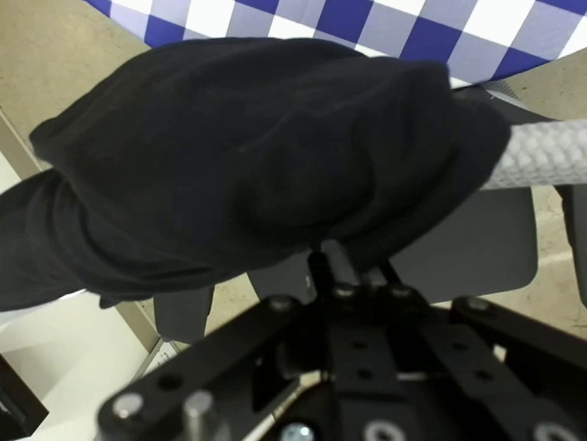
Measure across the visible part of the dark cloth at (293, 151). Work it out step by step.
Real size ≈ 19.0 cm
Edge pixels: (6, 192), (506, 122)
Size in the image = √((506 − 6)² + (192 − 122)²) = 505 px
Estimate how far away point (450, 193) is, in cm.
13.6
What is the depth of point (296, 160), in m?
0.134
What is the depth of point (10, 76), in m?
1.377
